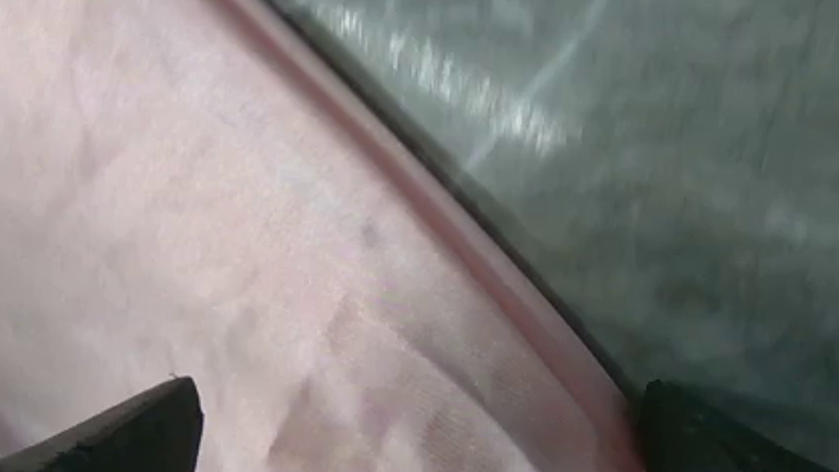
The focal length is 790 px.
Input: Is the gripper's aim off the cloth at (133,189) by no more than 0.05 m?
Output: No.
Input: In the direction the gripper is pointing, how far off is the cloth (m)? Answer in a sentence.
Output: In the pointing direction, the distance still to close between the jaws and the cloth is 0.069 m.
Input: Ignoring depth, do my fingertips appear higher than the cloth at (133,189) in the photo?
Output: No.
